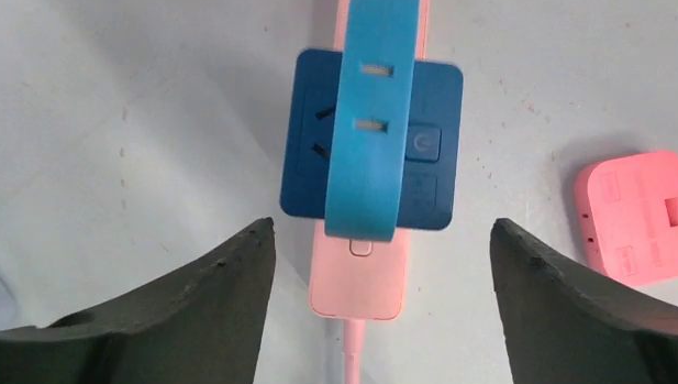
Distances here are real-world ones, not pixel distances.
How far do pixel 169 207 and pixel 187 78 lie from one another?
2.65 inches

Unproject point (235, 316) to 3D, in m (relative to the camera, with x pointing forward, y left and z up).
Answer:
(0.115, 0.024, -0.029)

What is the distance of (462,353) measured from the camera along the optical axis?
24.1 centimetres

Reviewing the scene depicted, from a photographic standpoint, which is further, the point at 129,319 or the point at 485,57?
the point at 485,57

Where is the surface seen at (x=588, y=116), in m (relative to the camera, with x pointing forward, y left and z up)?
(0.243, -0.136, 0.041)

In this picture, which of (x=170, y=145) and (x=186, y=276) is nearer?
(x=186, y=276)

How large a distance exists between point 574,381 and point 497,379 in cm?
17.3

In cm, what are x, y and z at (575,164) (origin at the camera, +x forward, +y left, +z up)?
(24.2, -12.7, 1.5)

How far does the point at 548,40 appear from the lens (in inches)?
9.66

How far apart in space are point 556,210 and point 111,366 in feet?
0.749

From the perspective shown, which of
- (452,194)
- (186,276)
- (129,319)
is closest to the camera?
(129,319)

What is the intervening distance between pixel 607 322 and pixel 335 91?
0.115 metres

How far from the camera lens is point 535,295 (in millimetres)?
103

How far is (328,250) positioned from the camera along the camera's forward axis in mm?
221

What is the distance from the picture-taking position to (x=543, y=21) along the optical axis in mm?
246

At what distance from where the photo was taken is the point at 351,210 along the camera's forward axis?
10.7 cm

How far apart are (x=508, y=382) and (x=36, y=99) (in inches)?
11.13

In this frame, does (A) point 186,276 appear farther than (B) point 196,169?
No

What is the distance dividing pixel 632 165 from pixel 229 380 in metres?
0.215

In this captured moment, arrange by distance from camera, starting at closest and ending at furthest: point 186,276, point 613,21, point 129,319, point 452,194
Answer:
point 129,319
point 186,276
point 452,194
point 613,21

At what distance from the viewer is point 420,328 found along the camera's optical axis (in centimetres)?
24.2

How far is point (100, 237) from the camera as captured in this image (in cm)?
25.2

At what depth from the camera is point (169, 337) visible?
0.082 m
